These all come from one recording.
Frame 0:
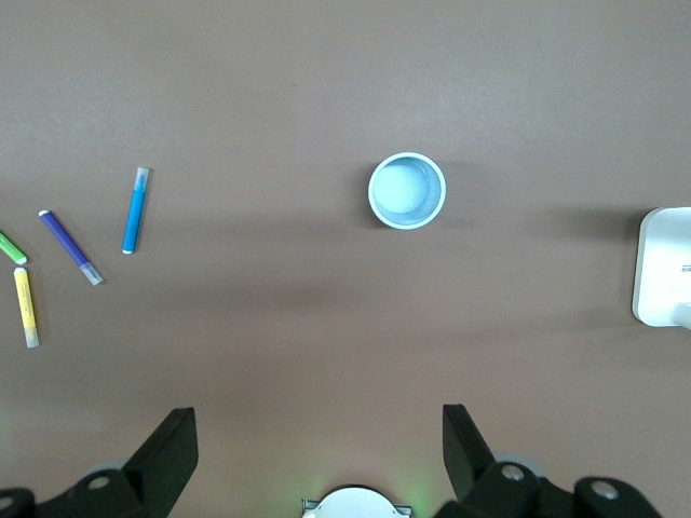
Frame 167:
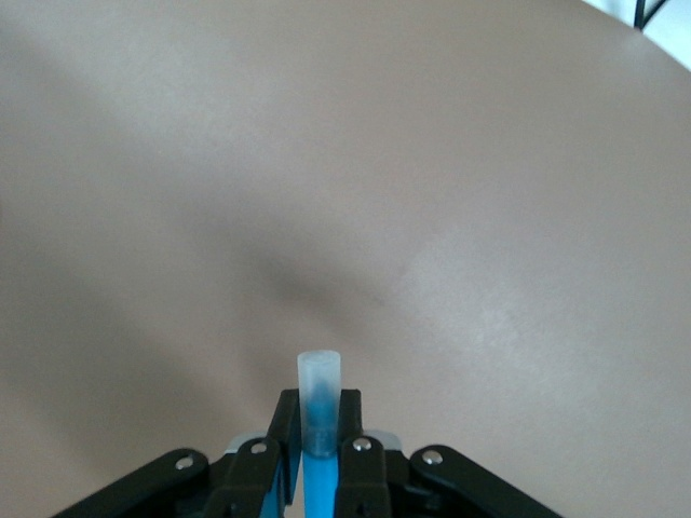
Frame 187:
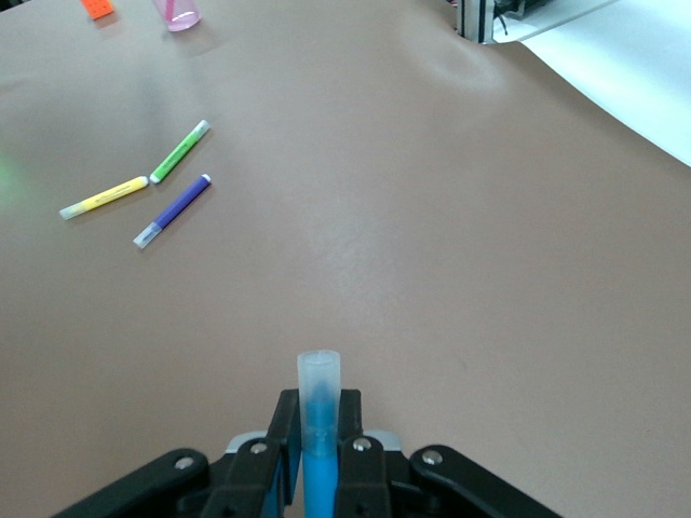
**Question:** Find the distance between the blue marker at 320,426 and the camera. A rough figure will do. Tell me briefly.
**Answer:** 14 centimeters or so.

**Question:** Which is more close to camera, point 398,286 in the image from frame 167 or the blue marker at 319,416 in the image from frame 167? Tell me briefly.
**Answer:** The blue marker at 319,416 in the image from frame 167.

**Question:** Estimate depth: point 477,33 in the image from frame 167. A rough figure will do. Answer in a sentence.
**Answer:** That's 37 centimeters.

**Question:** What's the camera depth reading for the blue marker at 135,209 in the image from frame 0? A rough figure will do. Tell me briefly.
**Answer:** Somewhere near 61 centimeters.

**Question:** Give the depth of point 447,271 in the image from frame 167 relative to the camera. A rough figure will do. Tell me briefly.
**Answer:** About 36 centimeters from the camera.

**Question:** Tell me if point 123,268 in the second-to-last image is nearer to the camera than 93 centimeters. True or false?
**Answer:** True.

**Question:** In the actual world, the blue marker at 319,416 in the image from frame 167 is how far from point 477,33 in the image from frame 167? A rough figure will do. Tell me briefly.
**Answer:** Around 37 centimeters.

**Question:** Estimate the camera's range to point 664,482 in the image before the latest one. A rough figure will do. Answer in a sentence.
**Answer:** It's 33 centimeters away.

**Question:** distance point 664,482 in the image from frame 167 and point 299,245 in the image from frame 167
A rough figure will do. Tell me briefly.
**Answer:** Around 36 centimeters, point to point.

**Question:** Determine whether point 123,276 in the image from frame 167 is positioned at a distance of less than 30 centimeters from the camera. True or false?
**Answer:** False.

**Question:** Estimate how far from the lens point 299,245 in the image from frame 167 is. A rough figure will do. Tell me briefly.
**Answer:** Roughly 38 centimeters.

